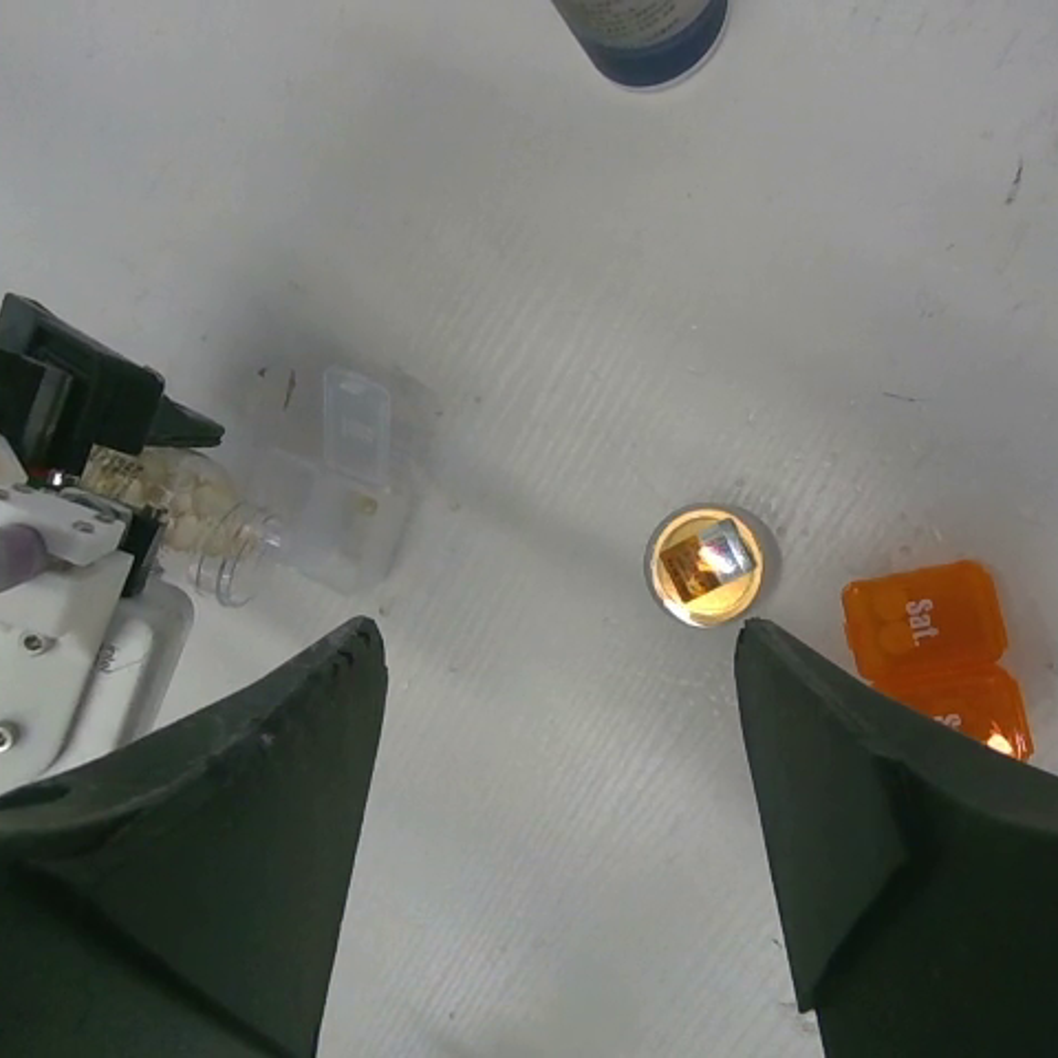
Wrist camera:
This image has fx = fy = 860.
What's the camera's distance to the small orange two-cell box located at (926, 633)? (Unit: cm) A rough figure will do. Around 23 centimeters.
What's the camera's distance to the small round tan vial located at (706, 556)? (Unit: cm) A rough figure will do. Around 27 centimeters.
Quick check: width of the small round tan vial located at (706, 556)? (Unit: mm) I'd estimate 37 millimeters.
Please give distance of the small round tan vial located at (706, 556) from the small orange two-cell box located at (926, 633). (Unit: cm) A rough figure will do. That's roughly 7 centimeters.
